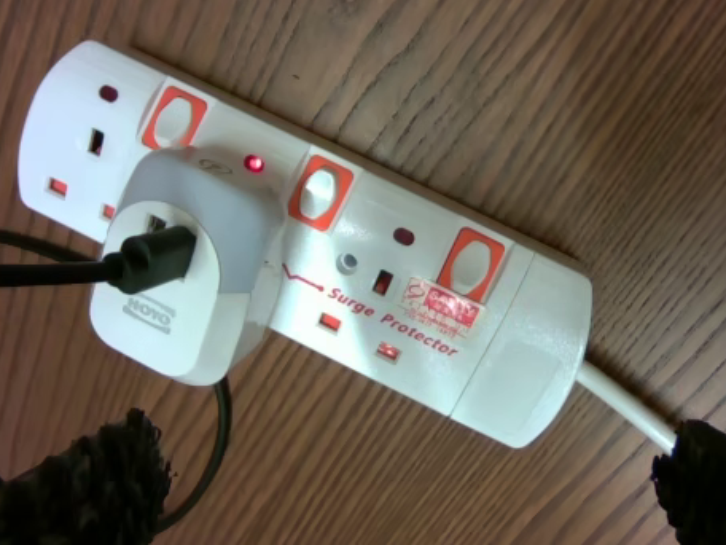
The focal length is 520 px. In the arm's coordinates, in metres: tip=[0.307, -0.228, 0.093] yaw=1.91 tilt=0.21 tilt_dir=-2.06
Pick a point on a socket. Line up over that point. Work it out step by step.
Socket: at (398, 274)
Spot straight below the gripper: (457, 299)
Error right in the picture ≈ -0.020 m
Error up in the picture ≈ 0.007 m
Picture right, in the arm's axes = (cos(yaw), sin(yaw)) = (cos(1.91), sin(1.91)) = (-0.333, 0.943)
Picture up, in the arm's axes = (-sin(yaw), cos(yaw)) = (-0.943, -0.333)
Move = error right * picture right + error up * picture up = -0.020 * (-0.333, 0.943) + 0.007 * (-0.943, -0.333) = (0.000, -0.021) m
Goal = tip + move = (0.307, -0.228) + (0.000, -0.021) = (0.307, -0.249) m
Length of the move = sqrt(0.000^2 + (-0.021)^2) = 0.021 m
Lined up before moving (within 0.02 m)? 0.021 >= 0.02, so no
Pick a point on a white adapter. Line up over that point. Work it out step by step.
White adapter: at (182, 282)
Spot straight below the gripper: (457, 299)
Error right in the picture ≈ -0.076 m
Error up in the picture ≈ 0.012 m
Picture right, in the arm's axes = (cos(yaw), sin(yaw)) = (cos(1.91), sin(1.91)) = (-0.333, 0.943)
Picture up, in the arm's axes = (-sin(yaw), cos(yaw)) = (-0.943, -0.333)
Move = error right * picture right + error up * picture up = -0.076 * (-0.333, 0.943) + 0.012 * (-0.943, -0.333) = (0.014, -0.076) m
Goal = tip + move = (0.307, -0.228) + (0.014, -0.076) = (0.321, -0.304) m
Length of the move = sqrt(0.014^2 + (-0.076)^2) = 0.077 m
Lined up before moving (within 0.02 m)? 0.077 >= 0.02, so no
